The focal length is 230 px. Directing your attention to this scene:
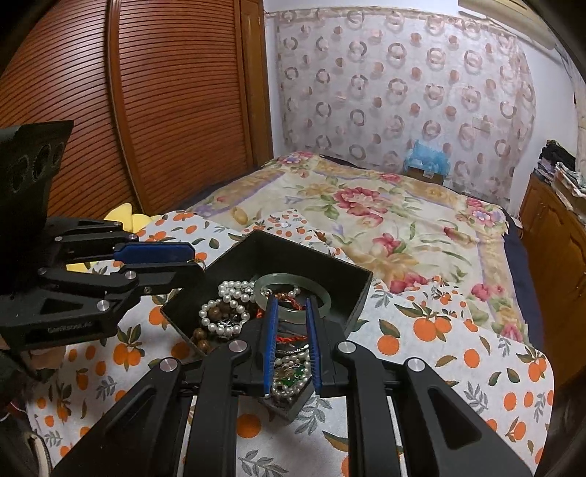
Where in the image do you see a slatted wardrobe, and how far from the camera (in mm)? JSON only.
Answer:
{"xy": [154, 110], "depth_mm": 659}

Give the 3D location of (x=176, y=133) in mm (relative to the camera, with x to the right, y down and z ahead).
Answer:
(-503, -497, 798)

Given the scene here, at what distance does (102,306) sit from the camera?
75 mm

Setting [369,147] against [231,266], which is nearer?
[231,266]

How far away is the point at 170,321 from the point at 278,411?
104mm

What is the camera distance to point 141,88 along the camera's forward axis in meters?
0.558

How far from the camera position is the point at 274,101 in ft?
6.140

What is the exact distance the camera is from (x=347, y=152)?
187.6 cm

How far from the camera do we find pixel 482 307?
0.462 meters

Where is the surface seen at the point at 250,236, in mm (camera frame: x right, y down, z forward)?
(-42, -11, 226)

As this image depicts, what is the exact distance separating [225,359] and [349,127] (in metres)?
2.046

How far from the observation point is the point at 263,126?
187.9 centimetres

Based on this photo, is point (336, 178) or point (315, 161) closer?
point (336, 178)

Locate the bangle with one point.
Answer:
(293,294)

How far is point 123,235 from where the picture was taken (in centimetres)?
13.1

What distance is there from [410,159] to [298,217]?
132.6 centimetres

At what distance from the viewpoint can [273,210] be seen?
2.991 feet

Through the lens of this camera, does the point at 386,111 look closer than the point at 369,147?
Yes

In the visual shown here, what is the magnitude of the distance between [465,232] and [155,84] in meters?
1.416
